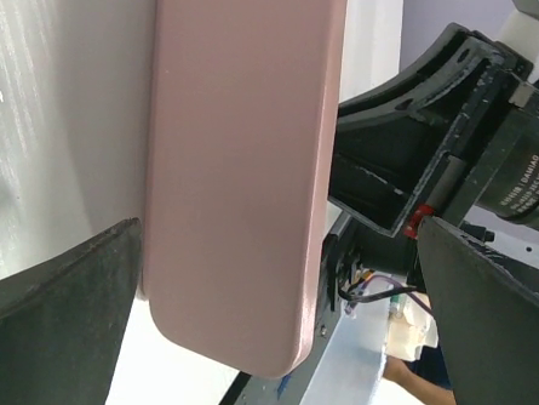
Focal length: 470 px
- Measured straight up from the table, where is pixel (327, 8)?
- It's 0.080 m up.
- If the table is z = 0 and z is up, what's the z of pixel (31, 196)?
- It's 0.000 m up.
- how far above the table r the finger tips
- The tips are 0.076 m up.
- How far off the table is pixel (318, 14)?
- It's 0.077 m up.
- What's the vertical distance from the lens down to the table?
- It's 0.132 m up.
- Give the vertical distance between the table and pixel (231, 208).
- Its height is 0.050 m.
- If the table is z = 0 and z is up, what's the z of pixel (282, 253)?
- Its height is 0.073 m.
